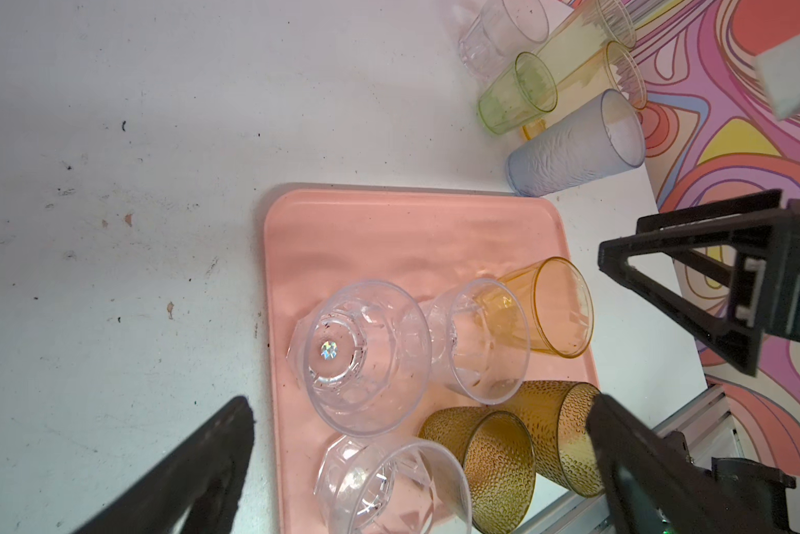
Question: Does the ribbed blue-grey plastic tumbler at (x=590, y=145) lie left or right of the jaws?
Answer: right

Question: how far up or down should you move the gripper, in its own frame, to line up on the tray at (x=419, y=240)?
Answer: down by 0.088 metres

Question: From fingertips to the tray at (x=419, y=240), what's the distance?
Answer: 0.258 metres

